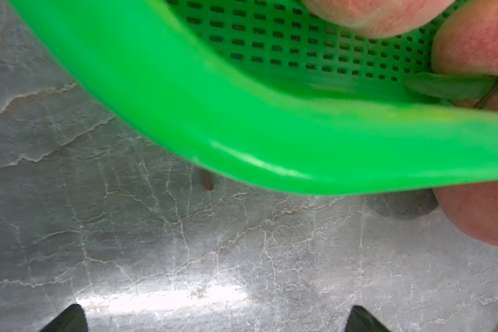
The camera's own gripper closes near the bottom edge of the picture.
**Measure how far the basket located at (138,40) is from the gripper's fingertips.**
3.5 inches, roughly.

